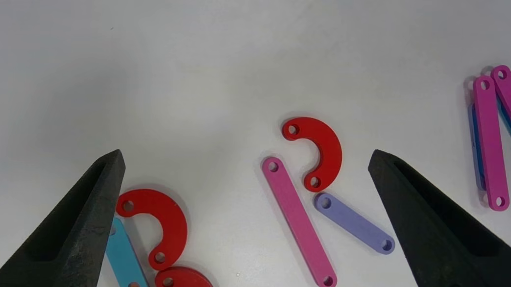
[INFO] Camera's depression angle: 76°
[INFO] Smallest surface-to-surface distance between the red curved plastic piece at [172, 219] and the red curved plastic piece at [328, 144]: 10.9cm
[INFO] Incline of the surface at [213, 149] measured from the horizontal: 0°
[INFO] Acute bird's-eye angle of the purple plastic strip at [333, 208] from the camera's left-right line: 33°
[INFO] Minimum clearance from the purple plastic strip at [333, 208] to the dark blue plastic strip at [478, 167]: 10.6cm
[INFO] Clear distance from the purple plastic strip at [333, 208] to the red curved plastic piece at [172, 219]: 11.5cm
